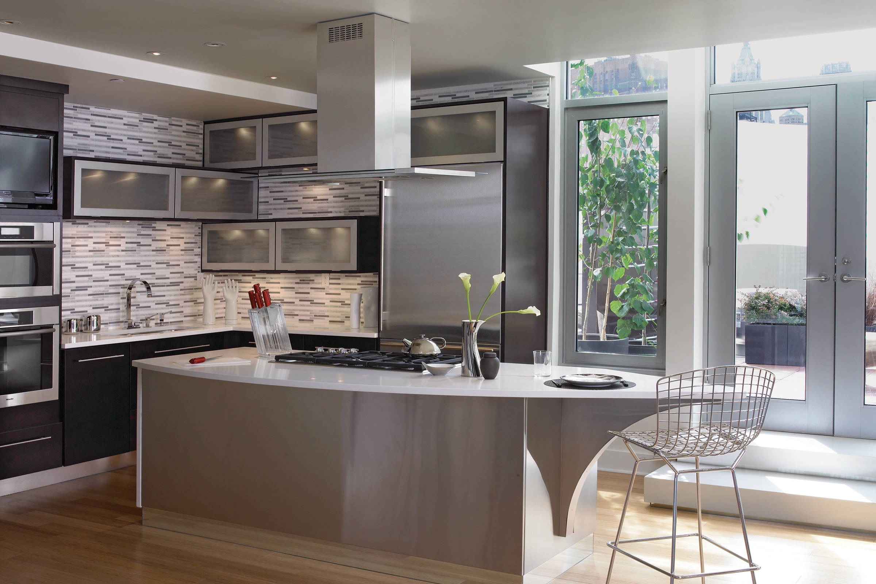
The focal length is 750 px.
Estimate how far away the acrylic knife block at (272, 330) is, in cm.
404.7
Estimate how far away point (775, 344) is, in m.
4.914
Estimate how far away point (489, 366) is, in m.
3.295
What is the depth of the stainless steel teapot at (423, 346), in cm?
374.0
